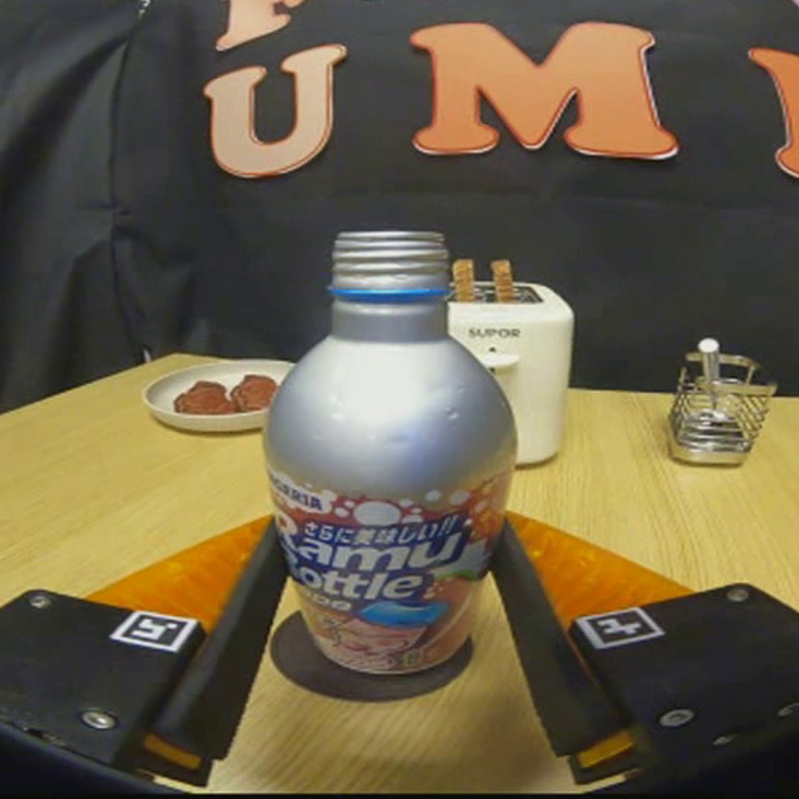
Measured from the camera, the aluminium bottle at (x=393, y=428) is 108 mm away.
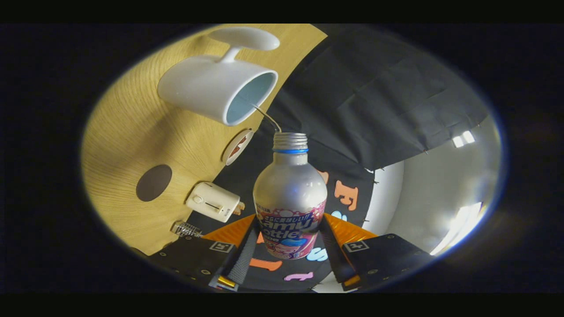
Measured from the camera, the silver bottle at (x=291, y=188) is 99 mm away.
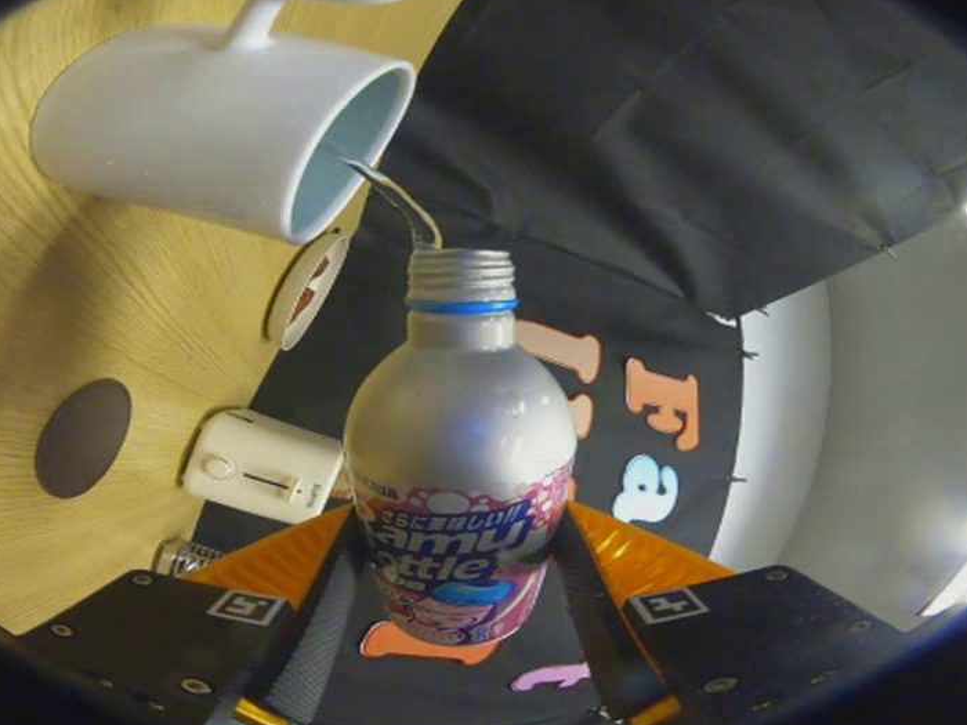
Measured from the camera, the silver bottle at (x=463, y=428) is 99 mm away.
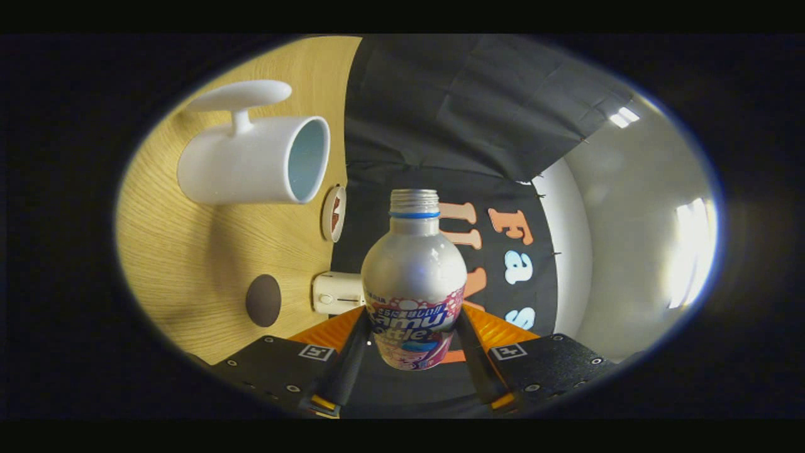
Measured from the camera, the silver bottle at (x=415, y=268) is 99 mm away.
